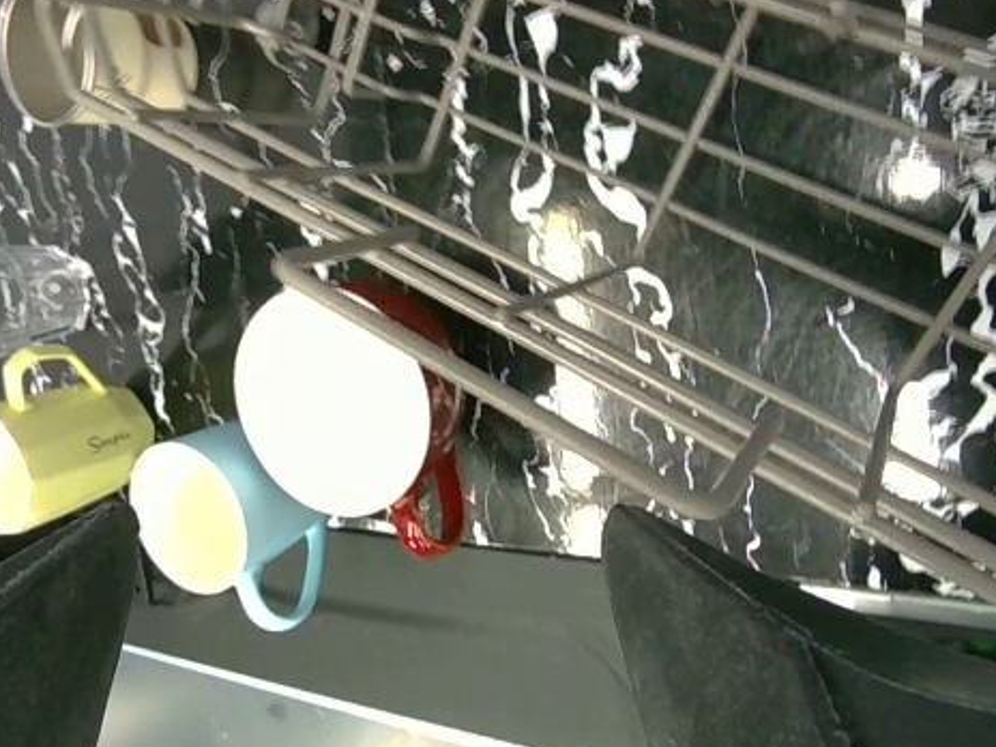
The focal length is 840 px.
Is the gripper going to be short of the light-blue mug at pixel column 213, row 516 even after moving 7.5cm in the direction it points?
yes
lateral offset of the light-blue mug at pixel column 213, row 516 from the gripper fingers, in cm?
8.8cm left
